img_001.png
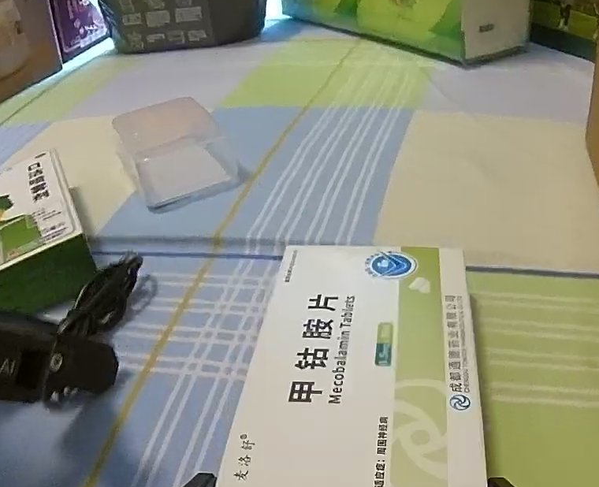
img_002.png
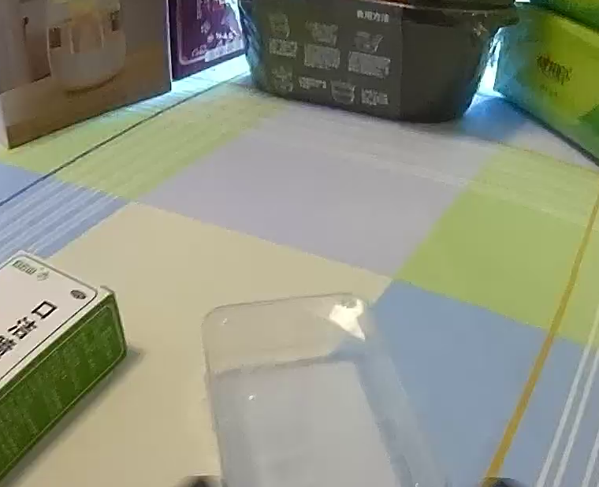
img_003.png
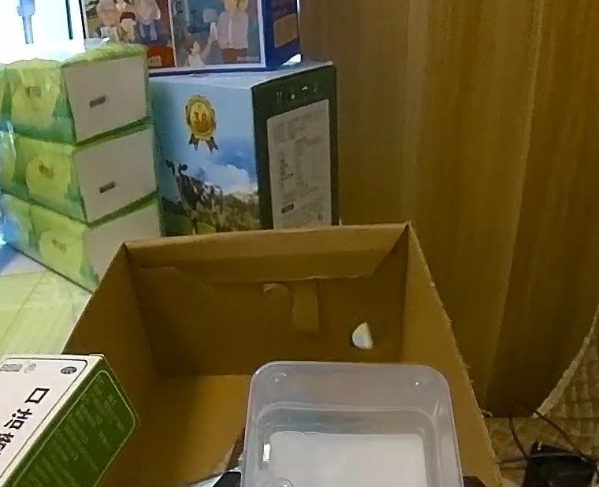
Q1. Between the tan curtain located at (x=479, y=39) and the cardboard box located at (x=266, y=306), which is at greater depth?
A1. The tan curtain

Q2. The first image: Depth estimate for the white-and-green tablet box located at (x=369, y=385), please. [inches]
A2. 5.8 inches

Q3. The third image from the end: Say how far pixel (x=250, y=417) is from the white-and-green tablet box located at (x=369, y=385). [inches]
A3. 1.2 inches

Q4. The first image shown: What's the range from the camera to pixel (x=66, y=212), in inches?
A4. 10.6 inches

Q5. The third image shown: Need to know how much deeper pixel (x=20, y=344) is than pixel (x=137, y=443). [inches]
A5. 5.4 inches

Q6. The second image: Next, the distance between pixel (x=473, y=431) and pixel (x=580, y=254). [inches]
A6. 5.1 inches

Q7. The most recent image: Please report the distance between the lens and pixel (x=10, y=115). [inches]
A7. 23.0 inches

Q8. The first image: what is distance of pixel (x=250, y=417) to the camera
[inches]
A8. 5.6 inches

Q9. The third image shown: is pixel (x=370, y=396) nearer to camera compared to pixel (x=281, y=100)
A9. Yes

